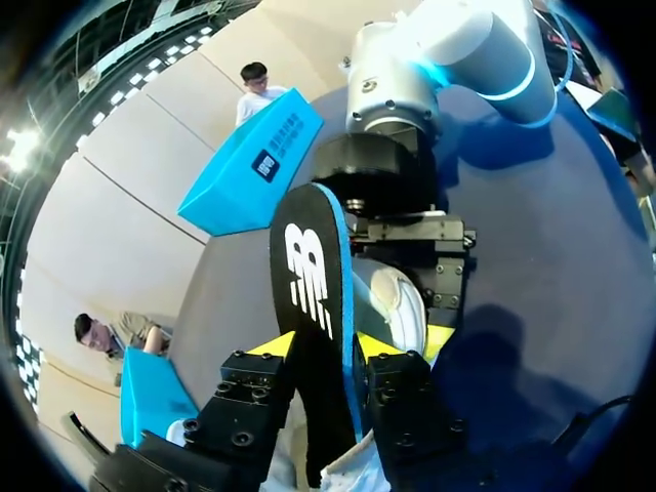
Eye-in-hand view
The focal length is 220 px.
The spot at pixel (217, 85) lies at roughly 1.554 m from the camera.
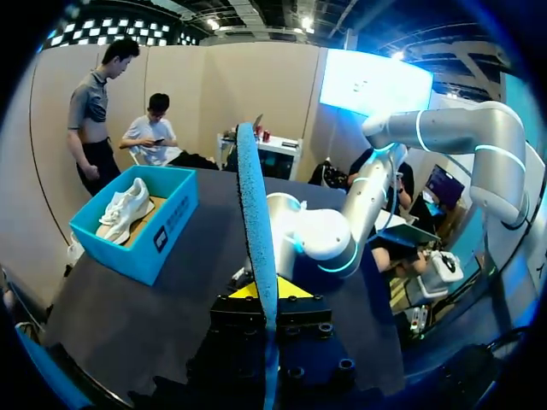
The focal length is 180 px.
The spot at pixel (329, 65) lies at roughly 1.299 m from the camera.
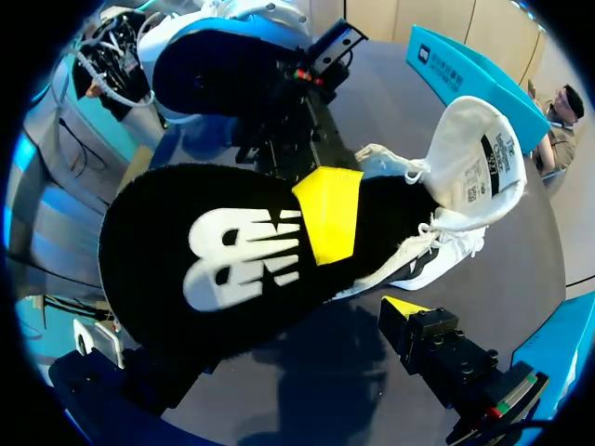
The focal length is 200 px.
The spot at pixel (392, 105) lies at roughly 0.290 m from the camera.
